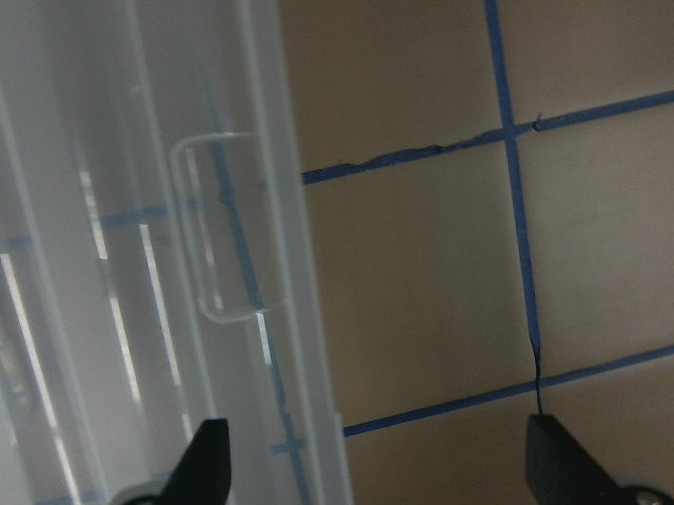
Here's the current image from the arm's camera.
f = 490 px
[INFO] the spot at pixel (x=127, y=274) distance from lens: 41 centimetres
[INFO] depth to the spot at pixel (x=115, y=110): 38 centimetres
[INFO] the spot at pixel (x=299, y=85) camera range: 39 centimetres
